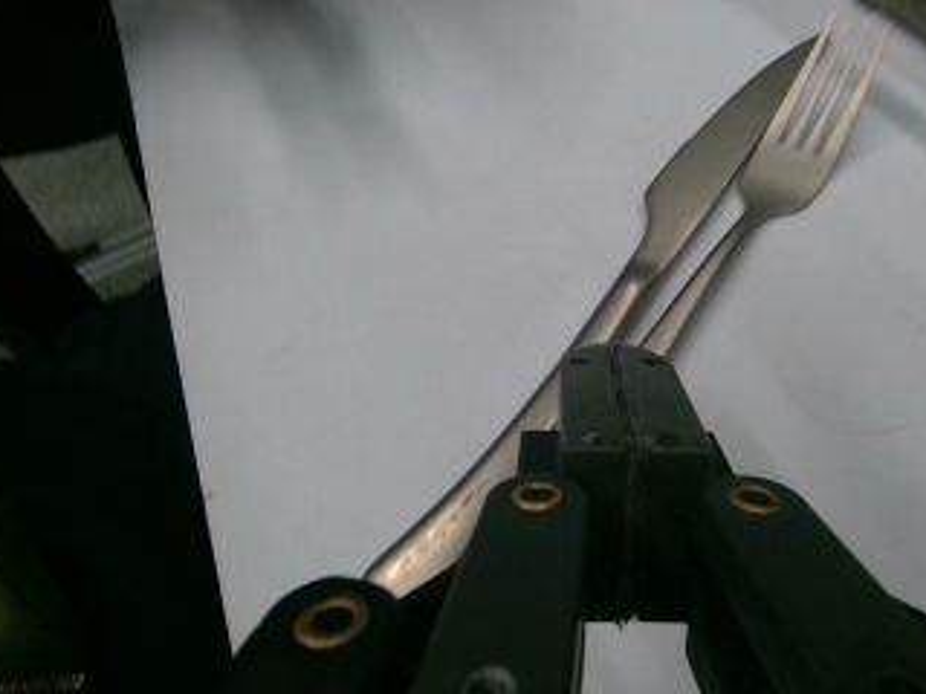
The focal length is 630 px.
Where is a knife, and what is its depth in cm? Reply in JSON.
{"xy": [684, 192], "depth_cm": 19.1}
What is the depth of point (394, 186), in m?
0.215
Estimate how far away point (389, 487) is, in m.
0.162
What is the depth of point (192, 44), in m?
0.281
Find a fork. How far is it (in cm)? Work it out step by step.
Pixel: (805, 137)
Edges: (746, 173), (803, 207)
Span in the image = √((803 − 746)² + (207 − 173)²) = 66 px
True span ≈ 2.0 cm
Distance = focal length × true span / span in the image = 630 × 2.0 / 66 = 19.1 cm
